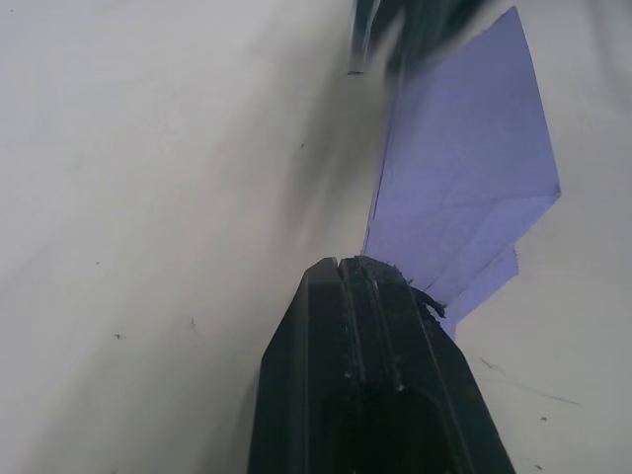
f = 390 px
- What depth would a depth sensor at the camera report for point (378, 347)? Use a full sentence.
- Looking through the camera, point (378, 347) is about 61 mm away.
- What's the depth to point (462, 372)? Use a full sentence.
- The distance between the lens and point (462, 372) is 61 mm.
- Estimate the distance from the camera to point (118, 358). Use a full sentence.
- The distance from the camera to point (118, 358) comes out to 91 mm.
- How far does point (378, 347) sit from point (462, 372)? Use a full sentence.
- The Euclidean distance from point (462, 372) to point (378, 347) measures 14 mm.
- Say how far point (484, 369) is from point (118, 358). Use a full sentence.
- A string stretched from point (484, 369) to point (118, 358) would measure 84 mm.
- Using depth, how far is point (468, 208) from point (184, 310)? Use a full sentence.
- The 3D distance between point (468, 208) and point (184, 310) comes to 78 mm.
